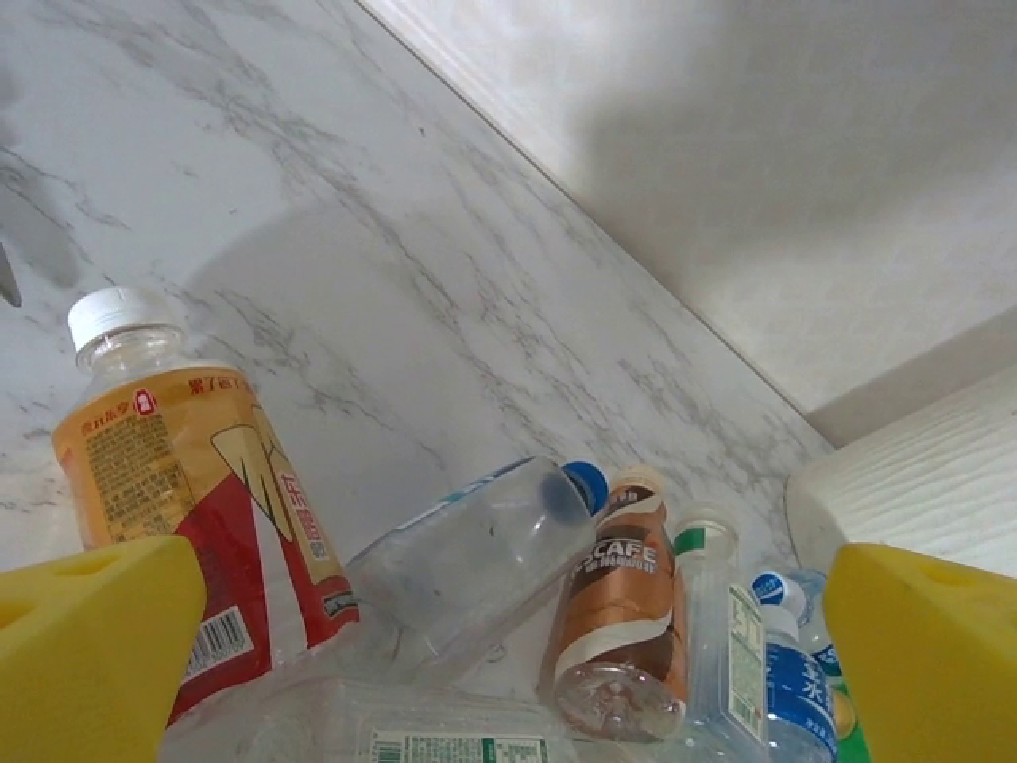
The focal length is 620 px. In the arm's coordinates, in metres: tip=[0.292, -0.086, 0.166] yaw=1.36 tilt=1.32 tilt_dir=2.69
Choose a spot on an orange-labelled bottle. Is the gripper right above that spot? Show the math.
Orange-labelled bottle: pixel (191, 479)
Where the gripper would land: (236, 690)
Gap right in the image: about -0.028 m
Gap up in the image: about 0.047 m
Image right, in the arm's axes = (cos(yaw), sin(yaw)) = (cos(1.36), sin(1.36)) = (0.209, 0.978)
Image up, in the arm's axes = (-sin(yaw), cos(yaw)) = (-0.978, 0.209)
Move = gap right * image right + gap up * image up = -0.028 * (0.209, 0.978) + 0.047 * (-0.978, 0.209) = (-0.052, -0.018) m
Goal = tip + move = (0.292, -0.086) + (-0.052, -0.018) = (0.240, -0.104) m
Distance to move = sqrt((-0.052)^2 + (-0.018)^2) = 0.055 m
Lined up (within 0.02 m)? 0.055 >= 0.02, so no
